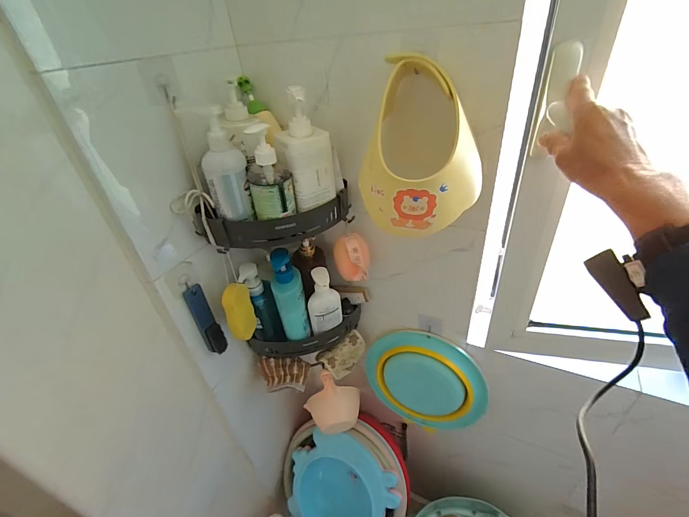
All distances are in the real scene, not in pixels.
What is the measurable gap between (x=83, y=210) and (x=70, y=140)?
0.09 m

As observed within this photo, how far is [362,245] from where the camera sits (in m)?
0.68

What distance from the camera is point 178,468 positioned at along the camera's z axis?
683mm

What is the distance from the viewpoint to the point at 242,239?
598 mm

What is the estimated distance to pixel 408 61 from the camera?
463 millimetres

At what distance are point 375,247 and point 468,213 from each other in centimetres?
19.9

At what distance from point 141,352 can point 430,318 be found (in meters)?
0.58

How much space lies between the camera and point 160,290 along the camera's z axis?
57.5 cm

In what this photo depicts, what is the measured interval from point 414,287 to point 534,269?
247mm

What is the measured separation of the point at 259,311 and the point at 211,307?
0.349ft

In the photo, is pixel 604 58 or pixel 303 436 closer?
pixel 604 58

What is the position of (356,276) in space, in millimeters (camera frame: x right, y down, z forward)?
(26, 37, 695)

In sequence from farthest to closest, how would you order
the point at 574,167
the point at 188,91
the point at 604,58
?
the point at 188,91
the point at 604,58
the point at 574,167

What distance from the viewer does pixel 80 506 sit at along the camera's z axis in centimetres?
54.0

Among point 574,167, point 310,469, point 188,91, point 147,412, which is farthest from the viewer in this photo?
point 310,469

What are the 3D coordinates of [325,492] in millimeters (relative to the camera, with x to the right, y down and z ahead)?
(-54, 700, 1001)

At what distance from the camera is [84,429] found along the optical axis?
1.717 ft

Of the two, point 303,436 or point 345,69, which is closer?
point 345,69

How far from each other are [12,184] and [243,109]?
1.036 ft

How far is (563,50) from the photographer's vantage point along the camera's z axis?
383mm

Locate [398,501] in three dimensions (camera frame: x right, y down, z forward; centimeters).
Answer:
(14.4, 64.1, 87.8)

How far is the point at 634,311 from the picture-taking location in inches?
11.54
